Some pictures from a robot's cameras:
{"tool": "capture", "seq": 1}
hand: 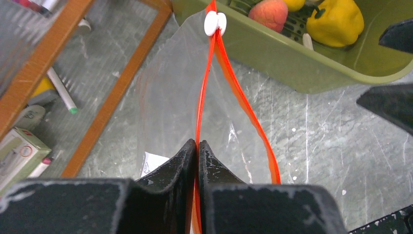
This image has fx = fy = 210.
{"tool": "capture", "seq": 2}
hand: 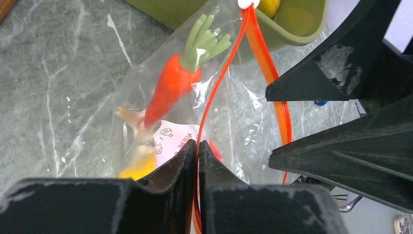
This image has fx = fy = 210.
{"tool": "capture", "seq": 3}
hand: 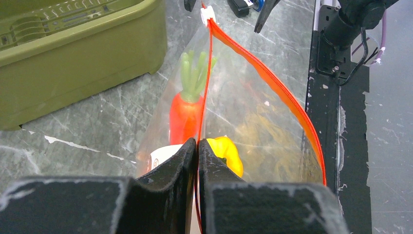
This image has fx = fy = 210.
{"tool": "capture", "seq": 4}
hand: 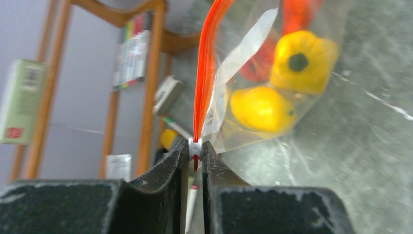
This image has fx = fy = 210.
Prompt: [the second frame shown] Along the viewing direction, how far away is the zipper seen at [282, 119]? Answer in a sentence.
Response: The camera sees the zipper seen at [282, 119] at a depth of 19.3 cm.

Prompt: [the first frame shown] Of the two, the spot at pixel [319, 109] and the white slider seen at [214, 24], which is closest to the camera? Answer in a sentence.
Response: Between the spot at pixel [319, 109] and the white slider seen at [214, 24], the one that comes first in depth is the white slider seen at [214, 24].

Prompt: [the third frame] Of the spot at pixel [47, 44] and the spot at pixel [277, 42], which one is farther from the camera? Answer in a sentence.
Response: Seen from the camera, of the spot at pixel [277, 42] and the spot at pixel [47, 44] the further one is the spot at pixel [277, 42].

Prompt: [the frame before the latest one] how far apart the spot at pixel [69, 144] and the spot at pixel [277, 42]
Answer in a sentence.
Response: The distance of the spot at pixel [69, 144] from the spot at pixel [277, 42] is about 45.1 cm.

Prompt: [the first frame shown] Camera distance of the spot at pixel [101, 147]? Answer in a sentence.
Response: The distance from the camera to the spot at pixel [101, 147] comes out to 38.3 cm.

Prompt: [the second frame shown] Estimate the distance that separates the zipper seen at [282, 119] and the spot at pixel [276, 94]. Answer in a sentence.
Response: A string stretched from the zipper seen at [282, 119] to the spot at pixel [276, 94] would measure 2.6 cm.

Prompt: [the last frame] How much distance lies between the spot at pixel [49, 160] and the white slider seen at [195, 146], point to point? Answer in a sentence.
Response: From the spot at pixel [49, 160] to the white slider seen at [195, 146] it is 54.8 cm.

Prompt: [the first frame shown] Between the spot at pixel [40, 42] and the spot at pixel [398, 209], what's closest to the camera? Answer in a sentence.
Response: In the comparison between the spot at pixel [40, 42] and the spot at pixel [398, 209], the closer to the camera is the spot at pixel [40, 42].

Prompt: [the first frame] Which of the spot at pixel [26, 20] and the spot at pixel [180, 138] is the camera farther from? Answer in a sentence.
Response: Comparing the spot at pixel [26, 20] with the spot at pixel [180, 138], the object at greater depth is the spot at pixel [180, 138].

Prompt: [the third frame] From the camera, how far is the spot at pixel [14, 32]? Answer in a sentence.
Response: The depth of the spot at pixel [14, 32] is 40.2 cm.

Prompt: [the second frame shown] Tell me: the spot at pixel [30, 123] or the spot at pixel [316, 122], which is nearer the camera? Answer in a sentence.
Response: Depth-wise, of the spot at pixel [30, 123] and the spot at pixel [316, 122], the nearer is the spot at pixel [30, 123].

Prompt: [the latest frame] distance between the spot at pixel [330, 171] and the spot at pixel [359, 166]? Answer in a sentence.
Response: The distance of the spot at pixel [330, 171] from the spot at pixel [359, 166] is about 3.7 cm.

